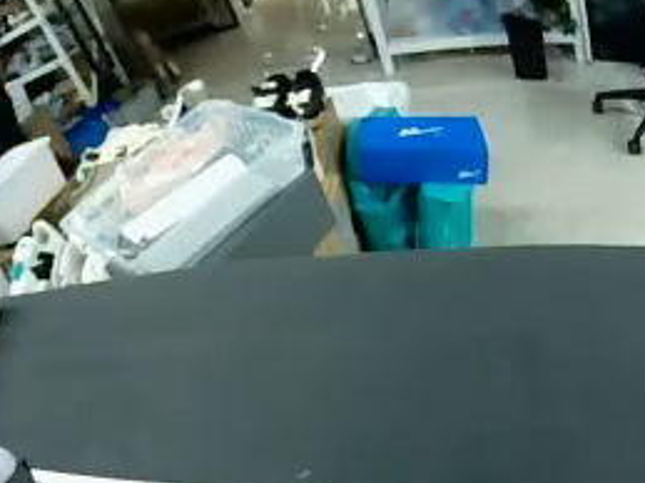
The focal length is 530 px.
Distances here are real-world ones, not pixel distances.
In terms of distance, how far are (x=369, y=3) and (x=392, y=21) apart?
0.21 metres

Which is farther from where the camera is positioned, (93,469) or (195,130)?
(195,130)

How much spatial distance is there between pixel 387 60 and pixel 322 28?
1.41m

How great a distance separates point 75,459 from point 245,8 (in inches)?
207.10

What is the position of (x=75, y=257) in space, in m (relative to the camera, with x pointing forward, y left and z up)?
(0.990, 0.497, -0.019)

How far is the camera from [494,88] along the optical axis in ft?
8.40

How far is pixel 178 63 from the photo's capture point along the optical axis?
4.56 metres

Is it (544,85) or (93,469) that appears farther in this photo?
(544,85)

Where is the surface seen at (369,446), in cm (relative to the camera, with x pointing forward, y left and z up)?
(29.0, -3.1, -11.8)

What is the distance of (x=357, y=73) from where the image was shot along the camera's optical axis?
10.189 feet

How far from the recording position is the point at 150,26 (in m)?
5.00

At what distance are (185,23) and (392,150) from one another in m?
4.53

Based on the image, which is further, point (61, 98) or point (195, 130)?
point (61, 98)

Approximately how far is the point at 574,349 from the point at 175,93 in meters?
3.86

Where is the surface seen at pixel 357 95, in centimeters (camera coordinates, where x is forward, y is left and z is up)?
(164.1, -12.4, 46.7)

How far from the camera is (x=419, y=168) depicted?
129.1 cm

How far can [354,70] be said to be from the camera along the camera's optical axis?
3138 mm

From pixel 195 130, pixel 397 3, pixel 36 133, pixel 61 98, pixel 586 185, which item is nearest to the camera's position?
pixel 195 130

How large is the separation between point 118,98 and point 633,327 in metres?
3.75

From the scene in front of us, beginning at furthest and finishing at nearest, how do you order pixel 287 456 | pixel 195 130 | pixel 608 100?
pixel 608 100 > pixel 195 130 > pixel 287 456

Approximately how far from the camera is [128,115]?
11.128ft

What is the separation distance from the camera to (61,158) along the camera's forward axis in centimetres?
258.4

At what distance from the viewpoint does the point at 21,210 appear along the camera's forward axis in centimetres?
162.0
